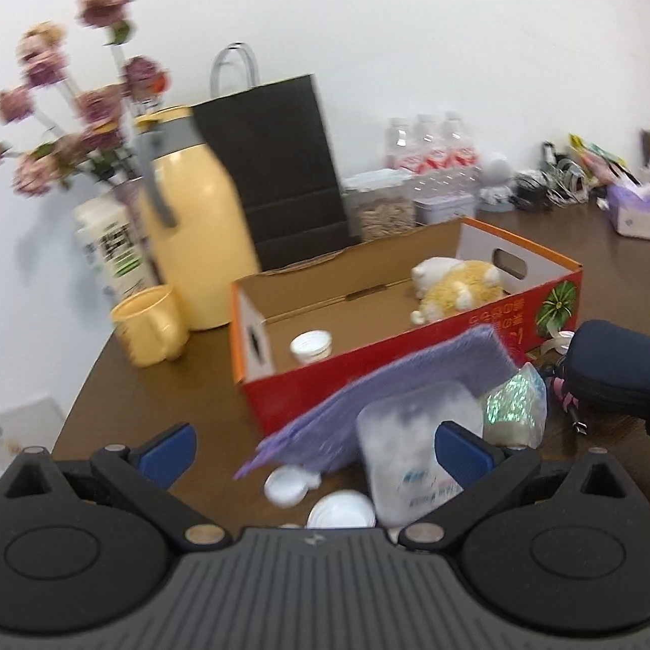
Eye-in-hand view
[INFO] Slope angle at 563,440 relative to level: 0 deg
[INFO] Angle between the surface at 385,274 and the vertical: 1 deg
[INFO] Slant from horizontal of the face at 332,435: 72 deg
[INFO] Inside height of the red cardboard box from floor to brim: 0.071 m
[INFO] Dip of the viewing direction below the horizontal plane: 29 deg
